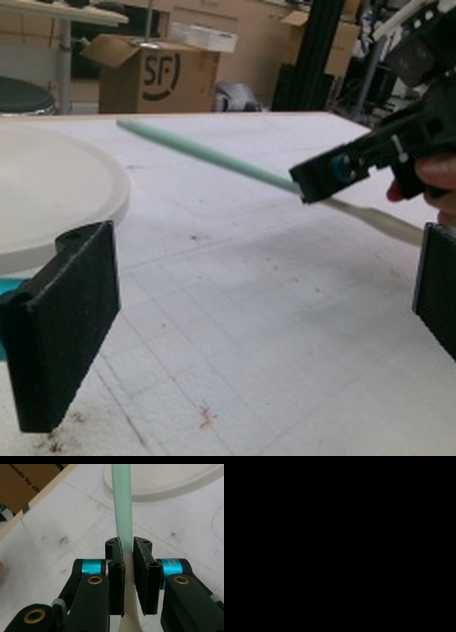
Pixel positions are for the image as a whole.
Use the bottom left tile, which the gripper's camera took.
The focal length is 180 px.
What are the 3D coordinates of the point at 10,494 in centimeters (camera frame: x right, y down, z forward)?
(-94.7, -49.6, 160.2)

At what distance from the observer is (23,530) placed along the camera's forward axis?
0.345 meters

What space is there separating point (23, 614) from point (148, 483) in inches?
8.15

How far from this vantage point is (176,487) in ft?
0.624

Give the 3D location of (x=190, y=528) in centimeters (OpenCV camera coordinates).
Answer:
(7.4, -1.8, 16.6)

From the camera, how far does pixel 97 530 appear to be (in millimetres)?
231

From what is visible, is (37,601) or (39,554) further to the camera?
(39,554)

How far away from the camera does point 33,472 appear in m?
1.598

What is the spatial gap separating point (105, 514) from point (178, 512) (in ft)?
0.324

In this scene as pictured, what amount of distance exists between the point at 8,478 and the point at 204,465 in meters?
1.768

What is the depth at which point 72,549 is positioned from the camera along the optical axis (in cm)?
23.6

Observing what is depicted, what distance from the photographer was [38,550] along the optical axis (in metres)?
0.276

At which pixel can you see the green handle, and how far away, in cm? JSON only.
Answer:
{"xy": [121, 498], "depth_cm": 11.2}

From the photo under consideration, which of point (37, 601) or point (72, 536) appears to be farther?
point (72, 536)

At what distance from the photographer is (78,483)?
1.102 ft

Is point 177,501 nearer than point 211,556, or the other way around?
point 211,556

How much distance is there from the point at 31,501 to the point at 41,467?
138.8 cm

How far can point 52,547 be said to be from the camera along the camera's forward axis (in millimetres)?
262
